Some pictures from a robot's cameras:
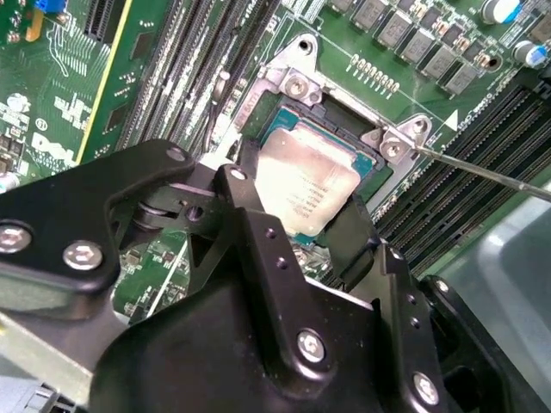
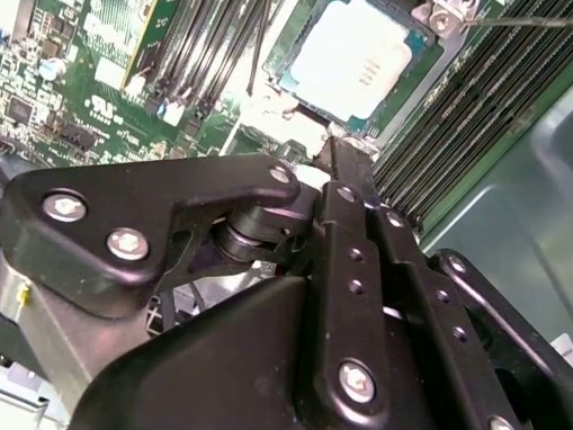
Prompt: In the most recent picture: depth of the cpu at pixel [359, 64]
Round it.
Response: approximately 19 centimetres

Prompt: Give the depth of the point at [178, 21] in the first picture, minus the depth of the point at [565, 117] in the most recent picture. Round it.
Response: -7 centimetres

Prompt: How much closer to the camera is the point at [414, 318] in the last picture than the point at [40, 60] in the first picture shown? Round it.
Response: 5 centimetres

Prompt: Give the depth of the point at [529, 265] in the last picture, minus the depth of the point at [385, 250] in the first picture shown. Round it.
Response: 6 centimetres

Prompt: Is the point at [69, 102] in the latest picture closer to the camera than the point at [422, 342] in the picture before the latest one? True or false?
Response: false

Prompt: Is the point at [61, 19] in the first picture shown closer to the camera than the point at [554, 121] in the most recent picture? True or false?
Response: true

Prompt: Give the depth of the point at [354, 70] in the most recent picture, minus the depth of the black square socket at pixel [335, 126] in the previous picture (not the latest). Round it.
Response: 6 centimetres

